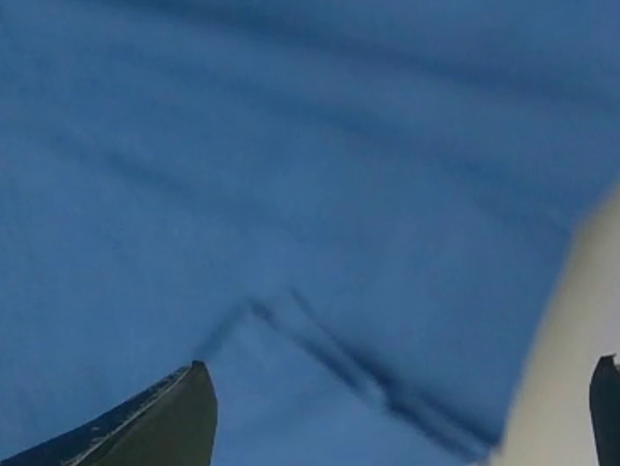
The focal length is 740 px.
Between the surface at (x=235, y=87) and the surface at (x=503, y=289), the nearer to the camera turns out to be the surface at (x=235, y=87).
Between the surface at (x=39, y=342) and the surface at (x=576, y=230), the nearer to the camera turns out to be the surface at (x=39, y=342).
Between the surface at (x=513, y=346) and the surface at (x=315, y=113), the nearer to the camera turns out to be the surface at (x=315, y=113).
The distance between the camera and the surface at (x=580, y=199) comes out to 38.2 cm.
